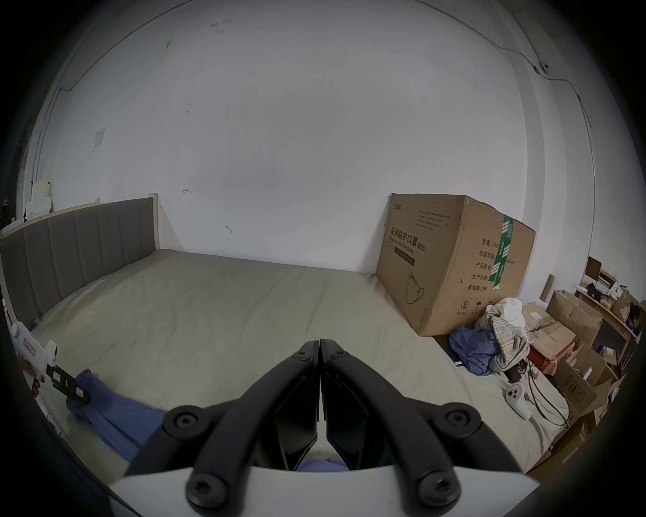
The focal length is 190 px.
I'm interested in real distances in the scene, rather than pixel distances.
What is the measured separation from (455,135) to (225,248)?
1.697m

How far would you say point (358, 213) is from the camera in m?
1.075

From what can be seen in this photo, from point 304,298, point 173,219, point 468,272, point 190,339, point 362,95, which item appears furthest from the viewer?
point 173,219

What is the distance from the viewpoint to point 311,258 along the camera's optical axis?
114.2 centimetres

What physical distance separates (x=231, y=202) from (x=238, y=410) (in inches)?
45.57

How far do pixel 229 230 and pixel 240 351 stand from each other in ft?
2.724

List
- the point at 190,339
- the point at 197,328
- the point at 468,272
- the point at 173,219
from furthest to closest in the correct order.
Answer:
1. the point at 173,219
2. the point at 468,272
3. the point at 197,328
4. the point at 190,339

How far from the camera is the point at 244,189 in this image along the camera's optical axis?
99.7 centimetres

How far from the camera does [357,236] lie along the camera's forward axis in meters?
1.116

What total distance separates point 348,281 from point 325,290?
18.7 centimetres

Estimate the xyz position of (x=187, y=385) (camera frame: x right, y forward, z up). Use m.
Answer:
(-0.299, 0.290, -0.278)

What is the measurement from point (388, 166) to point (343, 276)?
2.277 ft

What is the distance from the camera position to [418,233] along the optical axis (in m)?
0.725

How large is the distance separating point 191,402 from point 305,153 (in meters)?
1.136

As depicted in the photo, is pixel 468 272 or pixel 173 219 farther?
pixel 173 219

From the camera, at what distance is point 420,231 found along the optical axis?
0.707m

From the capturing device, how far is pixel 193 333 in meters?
0.444

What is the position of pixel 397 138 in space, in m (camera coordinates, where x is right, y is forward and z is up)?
(0.442, 0.935, 0.712)

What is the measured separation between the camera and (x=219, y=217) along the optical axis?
3.392ft

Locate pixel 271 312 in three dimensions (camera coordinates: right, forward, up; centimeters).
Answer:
(-17.9, 62.8, -18.5)

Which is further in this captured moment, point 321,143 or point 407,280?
point 321,143

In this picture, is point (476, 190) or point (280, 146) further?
point (476, 190)

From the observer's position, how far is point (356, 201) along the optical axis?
1.052 m
